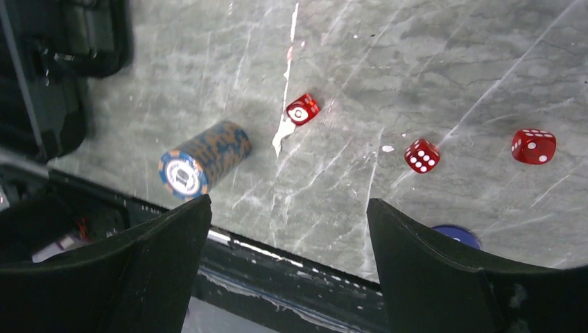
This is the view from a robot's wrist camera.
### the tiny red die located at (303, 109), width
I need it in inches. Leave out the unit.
0.8

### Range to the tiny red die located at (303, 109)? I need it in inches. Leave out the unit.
8.4

